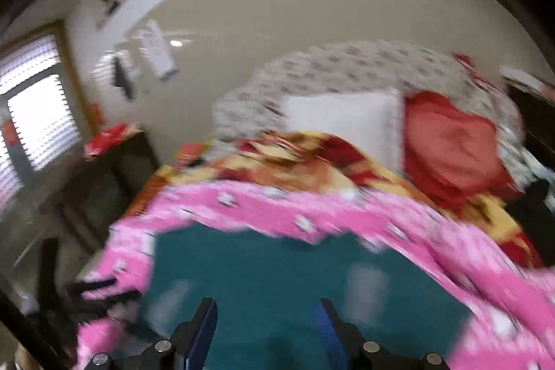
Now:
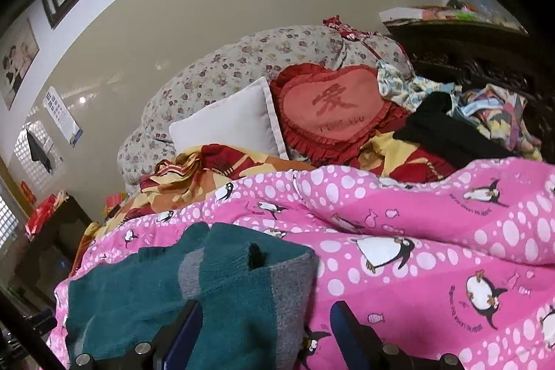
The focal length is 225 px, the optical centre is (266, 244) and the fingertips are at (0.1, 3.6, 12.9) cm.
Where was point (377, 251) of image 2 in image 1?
[501, 326]
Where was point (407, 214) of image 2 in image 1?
[517, 298]
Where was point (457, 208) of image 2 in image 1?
[545, 307]
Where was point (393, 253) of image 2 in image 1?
[508, 330]
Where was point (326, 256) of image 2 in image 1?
[471, 317]
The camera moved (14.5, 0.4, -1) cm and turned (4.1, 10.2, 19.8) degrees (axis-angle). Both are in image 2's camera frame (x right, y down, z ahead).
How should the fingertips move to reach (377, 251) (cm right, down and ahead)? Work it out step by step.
Match in image 1: (501, 326)
Lens distortion: too large to triangulate
Depth by eye ≈ 17.0 cm
Right of the camera ≈ 9.3 cm
Down from the camera ≈ 0.6 cm
Offset = (right, down, depth) − fingertips = (9.3, 0.6, 17.0) − (0.1, 3.6, 12.9) = (9.2, -3.0, 4.1) cm
Would the fingertips close on that exact spot? no
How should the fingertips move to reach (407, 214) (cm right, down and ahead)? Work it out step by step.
Match in image 1: (517, 298)
Lens distortion: too large to triangulate
Depth by eye ≈ 18.8 cm
Right of the camera ≈ 13.9 cm
Down from the camera ≈ -2.9 cm
Offset = (right, down, depth) − fingertips = (13.9, -2.9, 18.8) − (0.1, 3.6, 12.9) = (13.8, -6.5, 5.9) cm
Would the fingertips close on that exact spot? no
